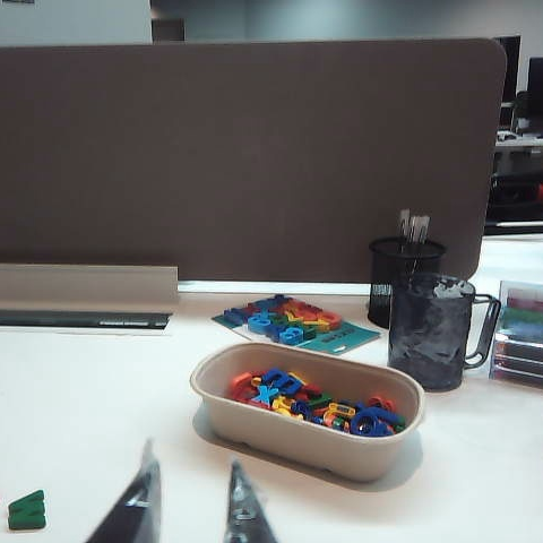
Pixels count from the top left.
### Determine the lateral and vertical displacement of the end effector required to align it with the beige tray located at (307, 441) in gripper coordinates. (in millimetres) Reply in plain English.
Aligning the claw with the beige tray located at (307, 441) in the end effector's frame takes 54mm to the right and 224mm down.

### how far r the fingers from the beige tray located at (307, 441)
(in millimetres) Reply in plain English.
From the fingertips, the distance to the beige tray located at (307, 441) comes to 302mm.

